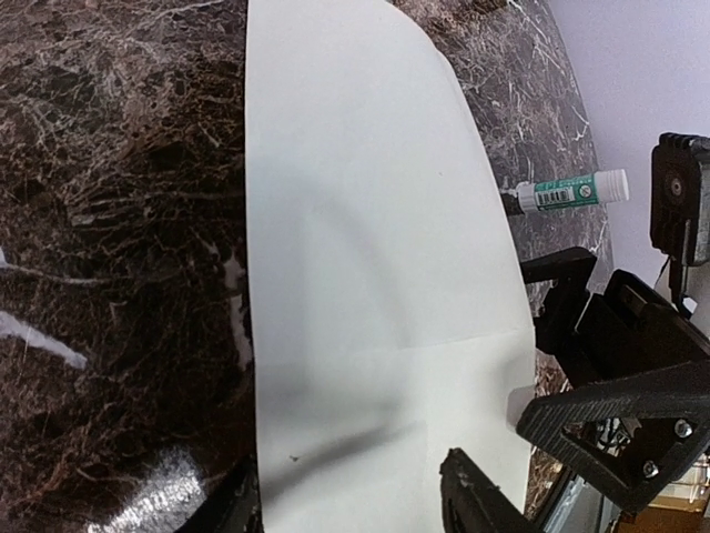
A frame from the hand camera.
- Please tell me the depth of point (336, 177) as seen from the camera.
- 5.8in
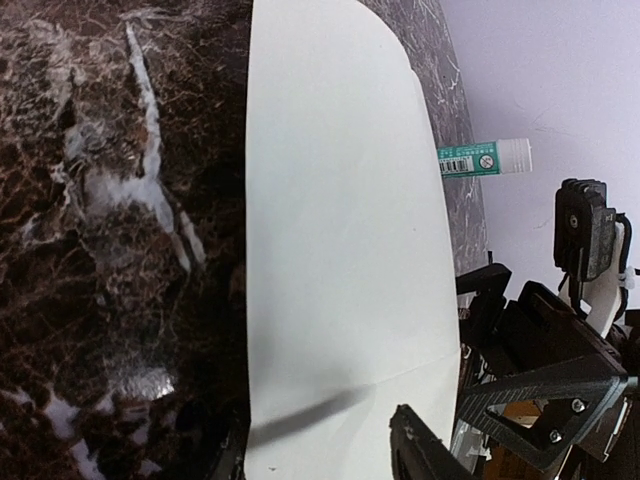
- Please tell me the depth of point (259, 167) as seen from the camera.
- 4.4in
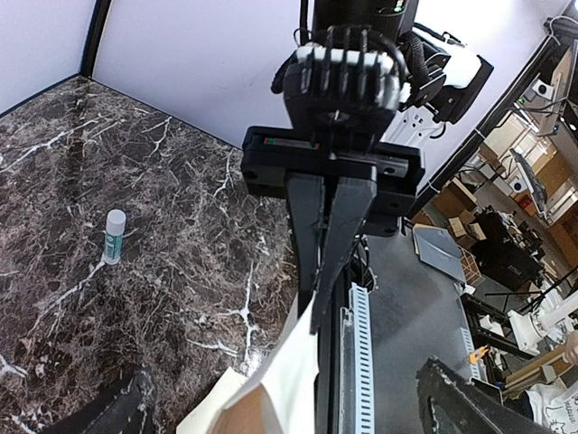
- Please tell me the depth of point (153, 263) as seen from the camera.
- 16.4in
